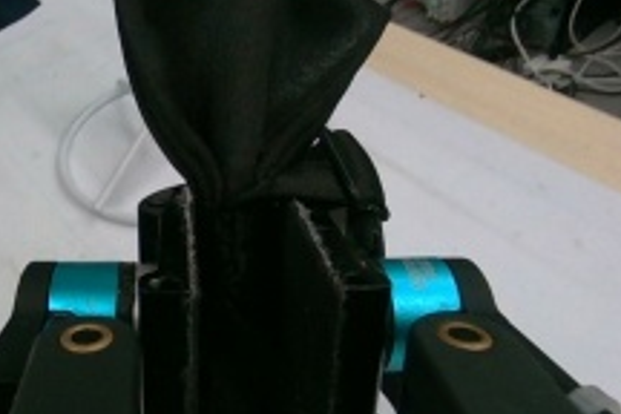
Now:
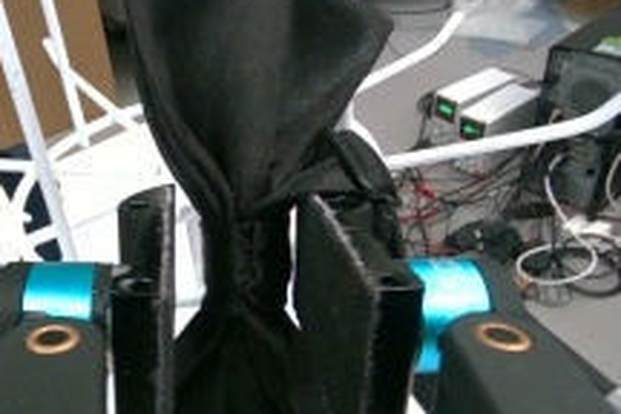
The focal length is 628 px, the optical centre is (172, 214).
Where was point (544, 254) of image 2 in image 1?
hidden
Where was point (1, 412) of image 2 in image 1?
on the gripper
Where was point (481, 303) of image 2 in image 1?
on the gripper
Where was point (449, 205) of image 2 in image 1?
hidden
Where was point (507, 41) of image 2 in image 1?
out of view
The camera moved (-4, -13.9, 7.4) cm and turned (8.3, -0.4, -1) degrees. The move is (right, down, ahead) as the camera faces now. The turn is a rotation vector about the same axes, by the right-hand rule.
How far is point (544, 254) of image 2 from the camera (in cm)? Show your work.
Same point in image 1: hidden, so can't triangulate
Estimated depth: about 126.4 cm
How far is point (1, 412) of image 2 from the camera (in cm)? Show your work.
Same point in image 1: it moves with the camera, so can't triangulate
Estimated depth: about 5.8 cm
